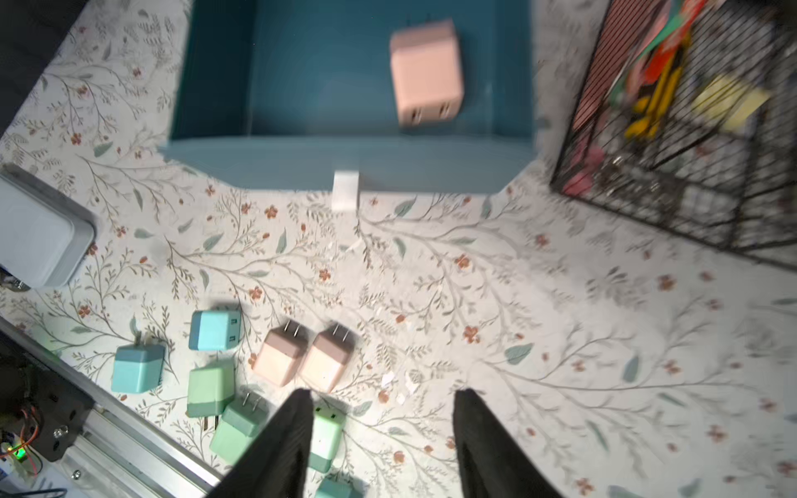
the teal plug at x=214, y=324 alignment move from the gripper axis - left 200 mm, down 127 mm
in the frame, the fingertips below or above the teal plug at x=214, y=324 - below
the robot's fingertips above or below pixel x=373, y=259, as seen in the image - below
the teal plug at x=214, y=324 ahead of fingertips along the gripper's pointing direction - 181 mm
